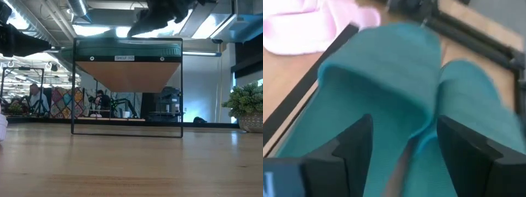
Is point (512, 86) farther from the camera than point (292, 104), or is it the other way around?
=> Point (512, 86).
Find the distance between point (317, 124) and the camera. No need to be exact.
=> 15 centimeters.
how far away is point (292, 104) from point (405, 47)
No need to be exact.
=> 11 centimeters.
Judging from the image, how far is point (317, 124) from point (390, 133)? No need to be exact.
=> 6 centimeters.
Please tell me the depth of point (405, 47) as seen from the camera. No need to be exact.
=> 17 centimeters.
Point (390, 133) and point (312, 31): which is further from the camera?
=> Point (312, 31).
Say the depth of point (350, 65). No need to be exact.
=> 13 centimeters.
